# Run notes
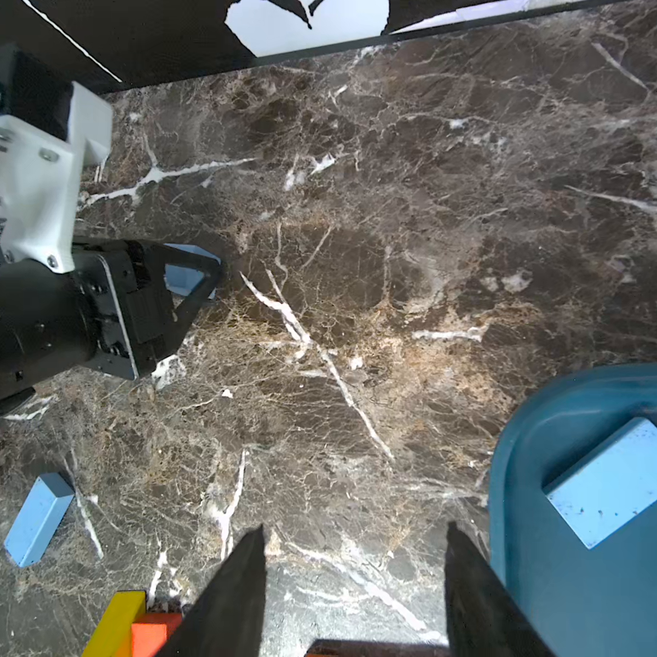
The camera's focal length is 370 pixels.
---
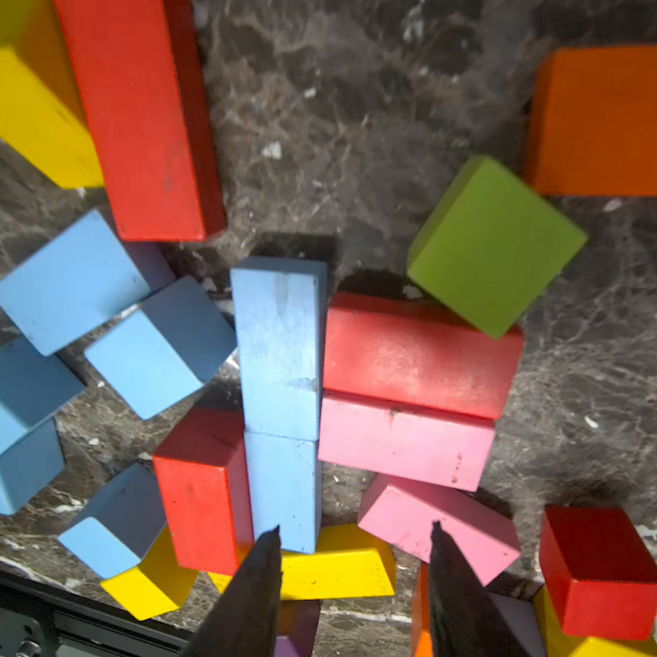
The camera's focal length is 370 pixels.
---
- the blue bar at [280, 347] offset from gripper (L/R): Left: 2.5 centimeters
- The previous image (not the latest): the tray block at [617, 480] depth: 17.8 centimeters
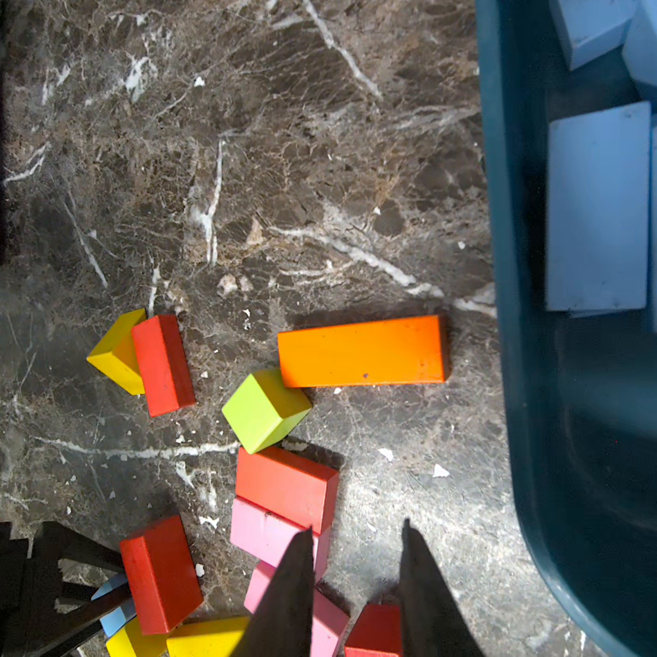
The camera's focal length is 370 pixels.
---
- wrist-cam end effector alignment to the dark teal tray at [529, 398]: Right: 5.0 centimeters / up: 2.6 centimeters
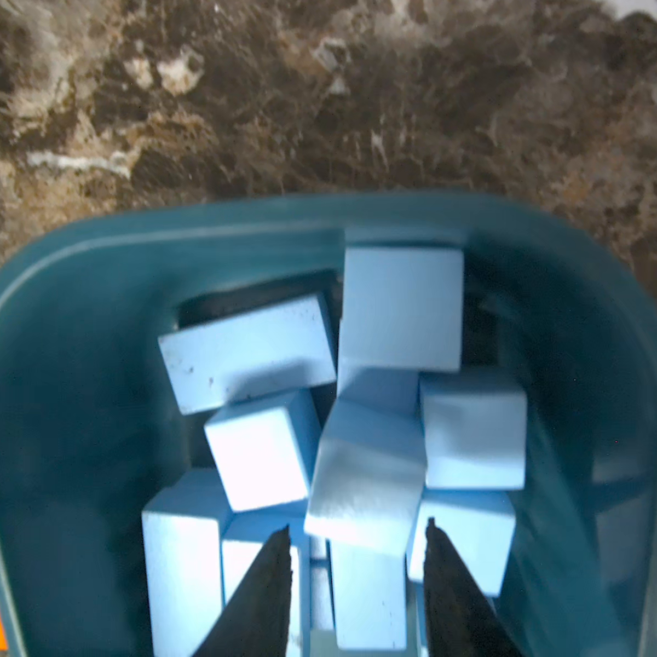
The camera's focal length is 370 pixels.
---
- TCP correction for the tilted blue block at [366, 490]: Right: 0.4 centimeters / up: 0.4 centimeters
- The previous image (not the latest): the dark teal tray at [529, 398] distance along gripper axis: 2.5 centimeters
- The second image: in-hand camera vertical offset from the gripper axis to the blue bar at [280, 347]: Up: 3.0 centimeters
